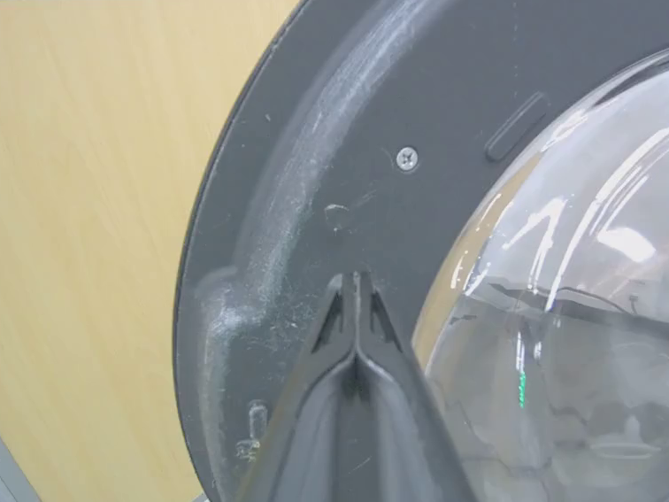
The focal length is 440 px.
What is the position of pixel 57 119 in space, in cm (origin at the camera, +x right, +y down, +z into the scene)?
(-31.0, -14.7, 50.1)

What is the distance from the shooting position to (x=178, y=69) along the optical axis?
1.951 feet

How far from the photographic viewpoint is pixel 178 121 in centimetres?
60.8

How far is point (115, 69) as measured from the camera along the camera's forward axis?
54.1cm

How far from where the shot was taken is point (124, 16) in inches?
21.09

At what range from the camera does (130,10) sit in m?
0.539

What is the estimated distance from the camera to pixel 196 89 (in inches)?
24.32

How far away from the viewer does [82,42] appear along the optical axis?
50.8 centimetres

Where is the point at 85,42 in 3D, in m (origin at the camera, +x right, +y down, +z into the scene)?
(-0.285, -0.238, 0.510)

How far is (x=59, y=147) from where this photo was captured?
0.506 meters

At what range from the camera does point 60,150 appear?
508mm
